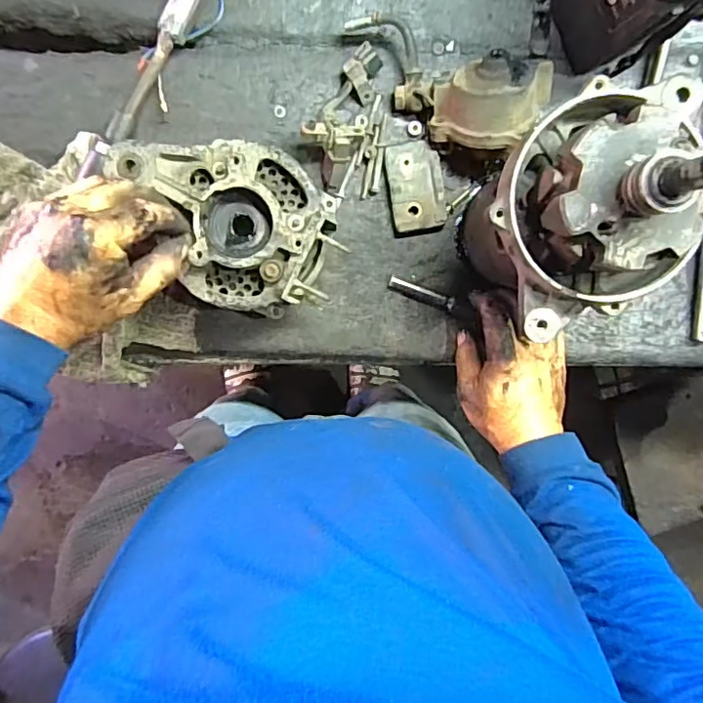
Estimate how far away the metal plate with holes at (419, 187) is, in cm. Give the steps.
Opposite edges: (408, 141), (422, 232)
Actual size ≈ 8.4 cm
Size in pixels = √((422 − 408)² + (232 − 141)²) = 92 px
Focal length ≈ 560 px
Distance from the camera = focal length × actual size / size in pixels = 560 × 8.4 / 92 = 51.1 cm
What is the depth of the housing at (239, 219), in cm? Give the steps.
Opposite edges: (110, 148), (327, 297)
Actual size ≈ 20.8 cm
Size in pixels = √((327 − 110)² + (297 − 148)²) = 263 px
Distance from the camera = focal length × actual size / size in pixels = 560 × 20.8 / 263 = 44.3 cm
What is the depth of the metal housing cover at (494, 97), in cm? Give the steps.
Opposite edges: (433, 100), (550, 100)
Actual size ≈ 9.7 cm
Size in pixels = 550 − 433 = 117 px
Distance from the camera = focal length × actual size / size in pixels = 560 × 9.7 / 117 = 46.4 cm
